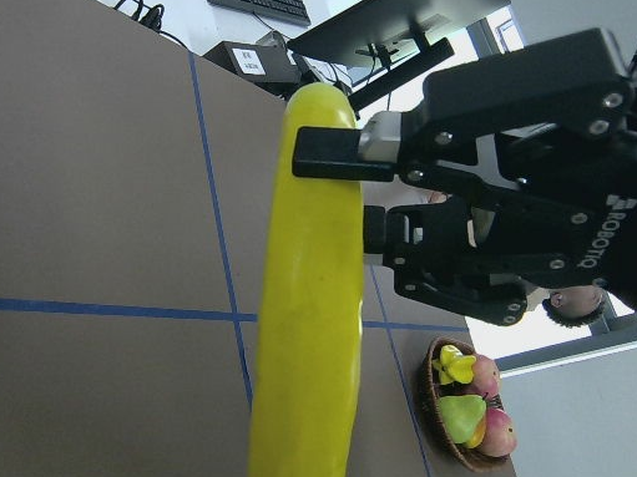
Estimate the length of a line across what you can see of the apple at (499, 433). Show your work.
True size ≈ 7.7 cm
Edges: (494, 456), (505, 412)
Size in pixels = √((505 - 494)² + (456 - 412)²) = 45 px
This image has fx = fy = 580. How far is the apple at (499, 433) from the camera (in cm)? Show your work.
Depth = focal length · true size / size in pixels = 580 · 7.7 / 45 = 99.2 cm
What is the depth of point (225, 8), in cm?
121.2
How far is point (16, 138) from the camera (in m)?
0.55
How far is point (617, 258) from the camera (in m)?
0.26
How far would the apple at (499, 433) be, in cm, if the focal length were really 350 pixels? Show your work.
Depth = focal length · true size / size in pixels = 350 · 7.7 / 45 = 59.9 cm
